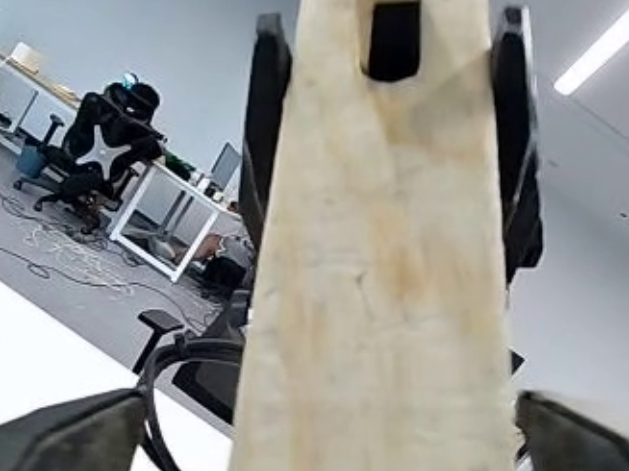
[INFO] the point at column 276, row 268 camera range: 4 inches.
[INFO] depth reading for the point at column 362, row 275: 4 inches.
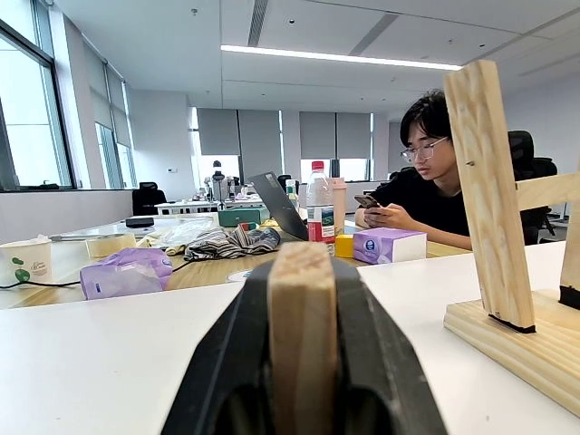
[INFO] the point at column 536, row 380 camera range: 8 inches.
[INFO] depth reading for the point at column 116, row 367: 9 inches.
